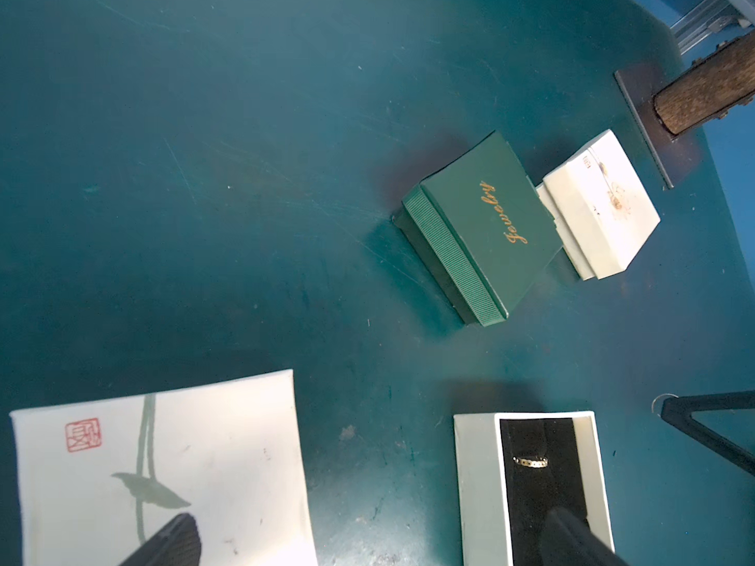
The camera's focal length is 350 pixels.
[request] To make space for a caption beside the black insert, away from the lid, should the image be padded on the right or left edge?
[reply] right
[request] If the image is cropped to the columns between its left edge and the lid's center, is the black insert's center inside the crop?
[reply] no
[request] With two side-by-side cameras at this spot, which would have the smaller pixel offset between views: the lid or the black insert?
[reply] the black insert
